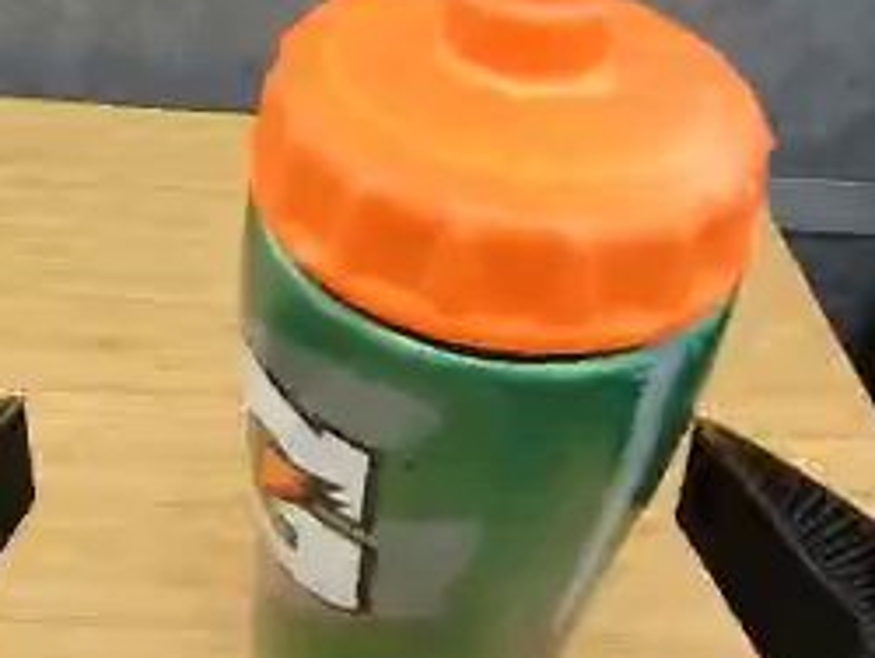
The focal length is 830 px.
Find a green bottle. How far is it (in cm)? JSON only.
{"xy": [411, 610], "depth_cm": 14.2}
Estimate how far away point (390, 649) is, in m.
0.15
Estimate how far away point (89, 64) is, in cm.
48.9
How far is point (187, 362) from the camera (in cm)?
33.9
